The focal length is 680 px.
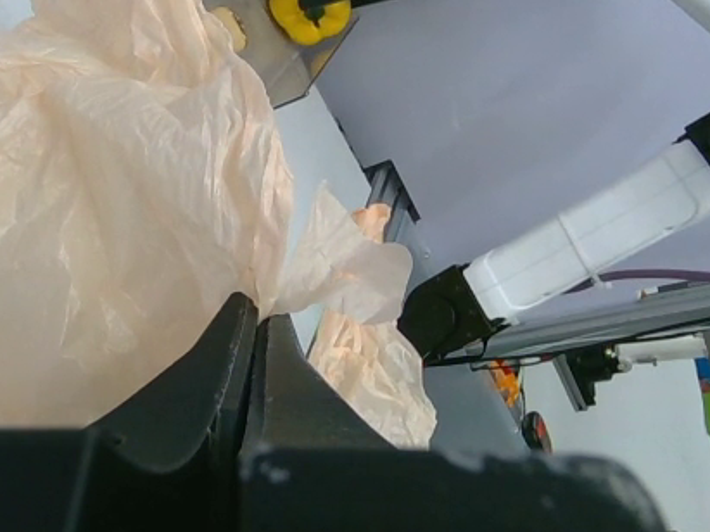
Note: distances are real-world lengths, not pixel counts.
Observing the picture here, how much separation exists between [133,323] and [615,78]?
2.264 feet

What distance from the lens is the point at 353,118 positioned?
0.834 meters

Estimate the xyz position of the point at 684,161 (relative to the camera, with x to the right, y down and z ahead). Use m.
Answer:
(0.231, -0.074, 0.501)

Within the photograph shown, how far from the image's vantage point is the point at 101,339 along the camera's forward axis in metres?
0.195

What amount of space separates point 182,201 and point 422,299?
17.55 inches

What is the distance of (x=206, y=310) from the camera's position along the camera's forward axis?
16.1cm

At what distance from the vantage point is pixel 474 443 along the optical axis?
2.973 ft

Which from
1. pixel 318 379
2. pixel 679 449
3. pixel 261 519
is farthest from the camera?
pixel 679 449

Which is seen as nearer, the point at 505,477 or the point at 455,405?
the point at 505,477

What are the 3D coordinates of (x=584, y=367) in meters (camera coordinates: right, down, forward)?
(0.521, 0.229, 1.628)

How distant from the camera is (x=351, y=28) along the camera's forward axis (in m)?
0.745

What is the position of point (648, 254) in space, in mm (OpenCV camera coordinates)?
(358, -15, 876)

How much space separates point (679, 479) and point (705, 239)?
5.971 feet

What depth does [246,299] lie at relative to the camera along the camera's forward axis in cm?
14.0

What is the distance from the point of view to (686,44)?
27.97 inches

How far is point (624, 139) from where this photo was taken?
78.7 centimetres

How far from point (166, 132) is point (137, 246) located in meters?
0.033

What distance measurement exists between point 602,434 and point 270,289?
6.254 feet

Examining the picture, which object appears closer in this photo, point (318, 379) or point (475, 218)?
point (318, 379)

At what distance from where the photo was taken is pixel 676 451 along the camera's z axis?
2424 millimetres

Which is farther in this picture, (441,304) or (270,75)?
(270,75)

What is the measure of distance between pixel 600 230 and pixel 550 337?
387 mm

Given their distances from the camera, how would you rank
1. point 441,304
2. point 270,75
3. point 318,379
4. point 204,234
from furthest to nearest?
point 270,75
point 441,304
point 204,234
point 318,379
